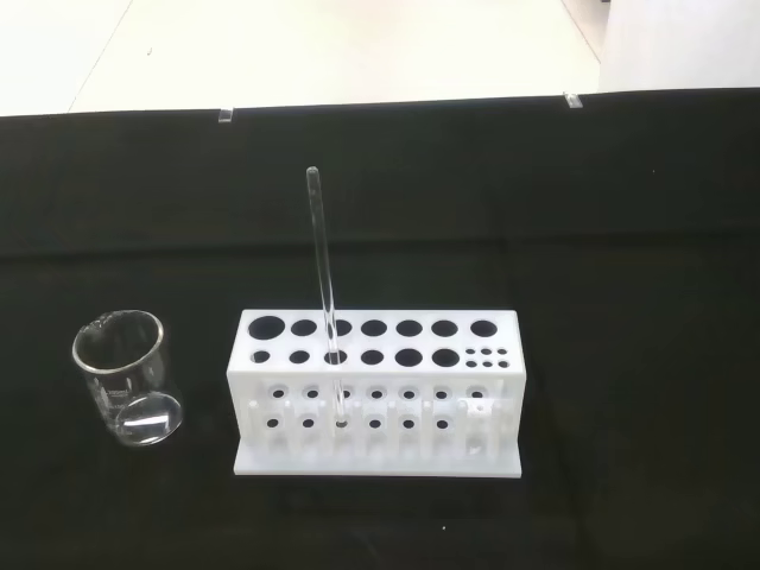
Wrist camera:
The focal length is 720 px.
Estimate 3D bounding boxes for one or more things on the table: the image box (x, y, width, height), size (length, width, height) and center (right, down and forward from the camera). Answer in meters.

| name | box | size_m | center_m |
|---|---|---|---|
| white test tube rack | [227, 310, 299, 167] | [0.224, 0.096, 0.089] | [-0.002, 0.087, 0.590] |
| glass beaker | [72, 310, 111, 136] | [0.070, 0.065, 0.097] | [-0.203, 0.078, 0.600] |

